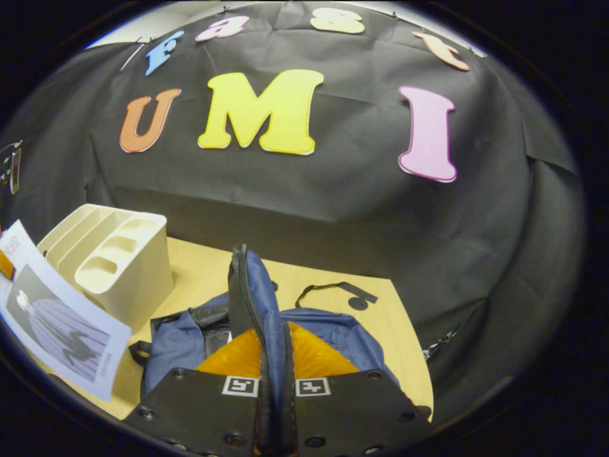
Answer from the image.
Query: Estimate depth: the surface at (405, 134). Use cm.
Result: That's 44.0 cm.
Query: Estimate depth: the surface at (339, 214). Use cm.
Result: That's 55.0 cm.
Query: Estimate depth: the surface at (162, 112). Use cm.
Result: That's 48.0 cm.
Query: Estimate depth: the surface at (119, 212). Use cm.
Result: That's 35.3 cm.
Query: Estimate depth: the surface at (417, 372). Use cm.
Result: That's 27.9 cm.
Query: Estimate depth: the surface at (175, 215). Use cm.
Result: That's 61.4 cm.
